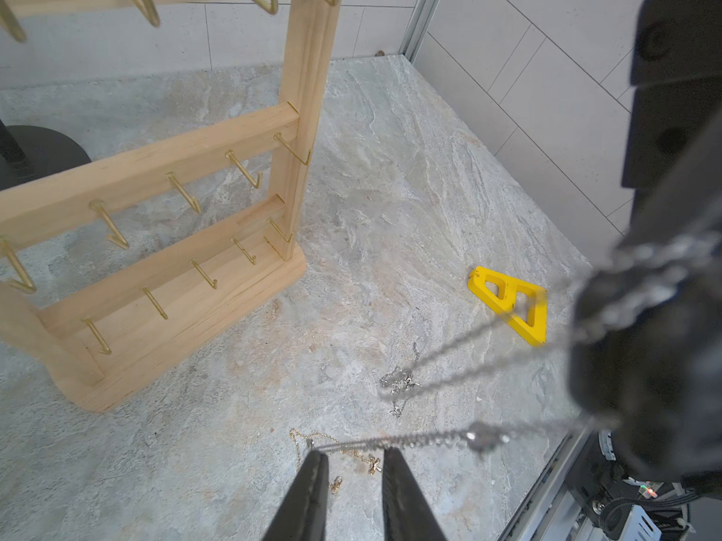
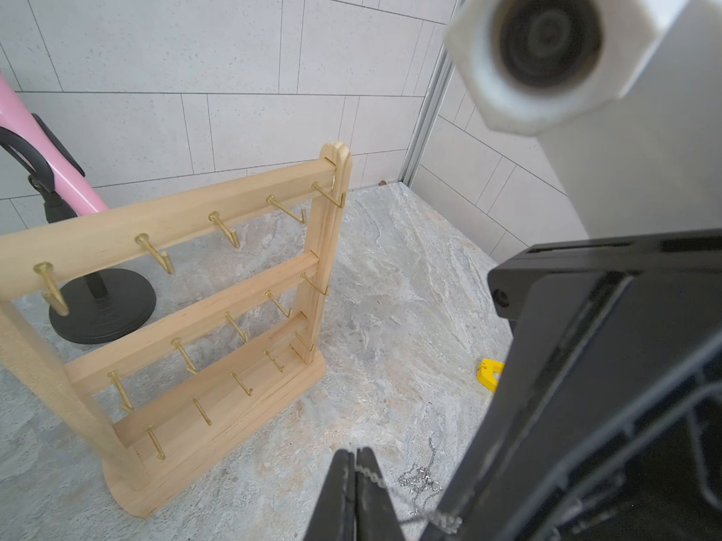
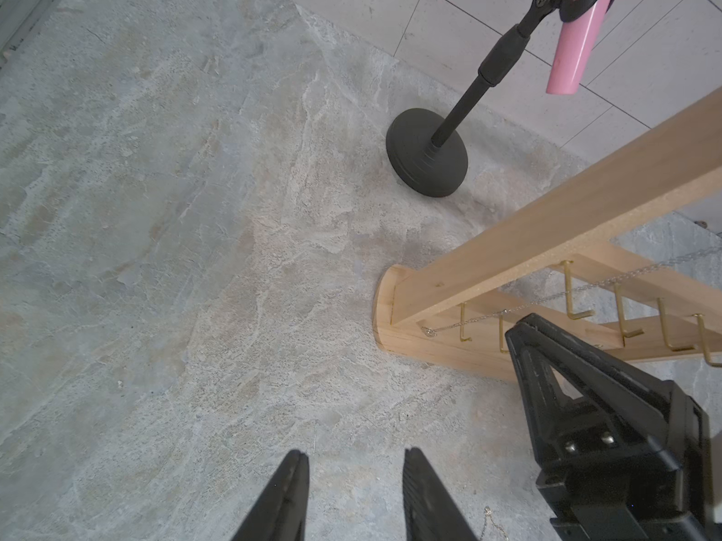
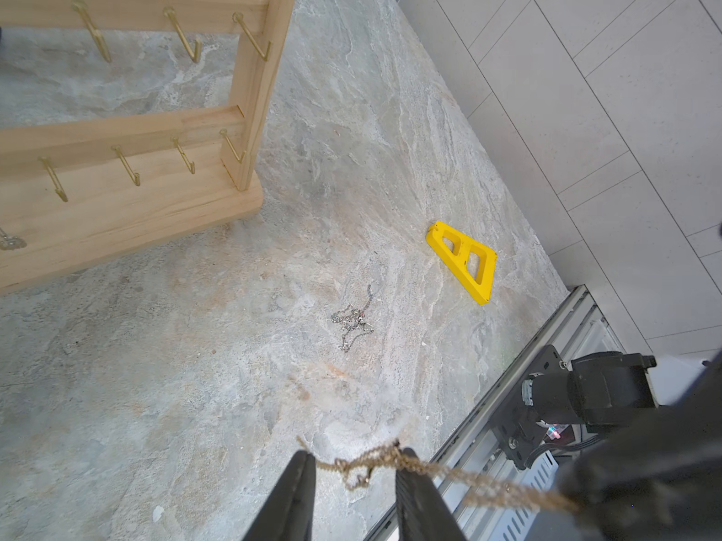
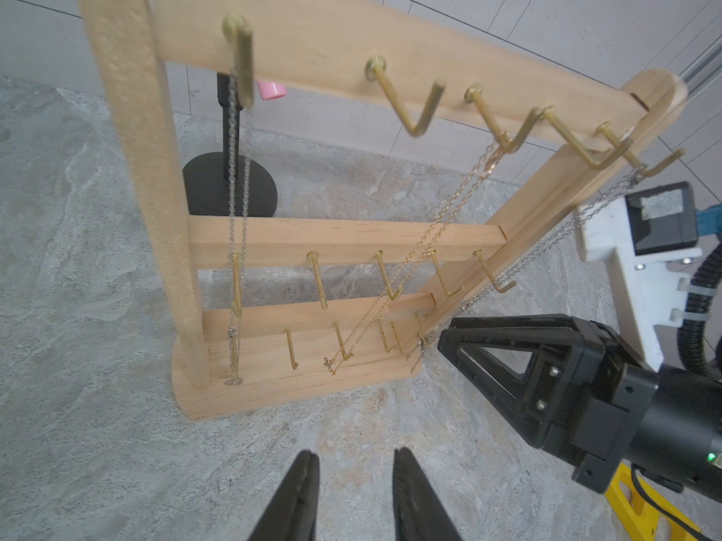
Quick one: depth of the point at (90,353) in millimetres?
245 millimetres
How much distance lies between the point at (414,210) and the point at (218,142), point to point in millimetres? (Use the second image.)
441 millimetres
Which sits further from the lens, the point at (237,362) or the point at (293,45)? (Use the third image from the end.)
the point at (293,45)
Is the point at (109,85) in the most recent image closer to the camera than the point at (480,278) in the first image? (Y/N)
Y
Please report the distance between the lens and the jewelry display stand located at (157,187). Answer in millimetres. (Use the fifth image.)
96 millimetres
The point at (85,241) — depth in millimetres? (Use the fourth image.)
247 millimetres
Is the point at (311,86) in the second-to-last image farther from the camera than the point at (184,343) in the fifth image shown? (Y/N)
Y
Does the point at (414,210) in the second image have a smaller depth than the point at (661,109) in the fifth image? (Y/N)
N
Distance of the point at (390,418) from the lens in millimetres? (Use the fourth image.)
328 millimetres
